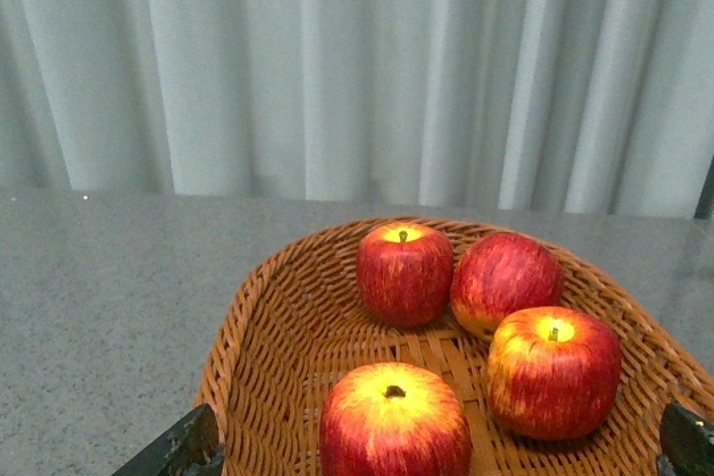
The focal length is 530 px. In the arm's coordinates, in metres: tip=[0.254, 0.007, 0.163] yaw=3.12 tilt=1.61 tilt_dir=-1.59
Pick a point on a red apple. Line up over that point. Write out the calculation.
Red apple: pixel (396, 435)
Spot straight below the gripper: below the picture
Offset right in the picture ≈ 0.000 m
Offset up in the picture ≈ 0.081 m
Picture right, in the arm's axes = (cos(yaw), sin(yaw)) = (cos(3.12), sin(3.12)) = (-1.000, 0.022)
Picture up, in the arm's axes = (-sin(yaw), cos(yaw)) = (-0.022, -1.000)
Move = offset right × picture right + offset up × picture up = 0.000 × (-1.000, 0.022) + 0.081 × (-0.022, -1.000) = (-0.002, -0.081) m
Target = tip + move = (0.254, 0.007) + (-0.002, -0.081) = (0.252, -0.074) m
Length of the move = √((-0.002)² + (-0.081)²) = 0.081 m
Lined up before the move (within 0.02 m)? 0.081 ≥ 0.02, so no
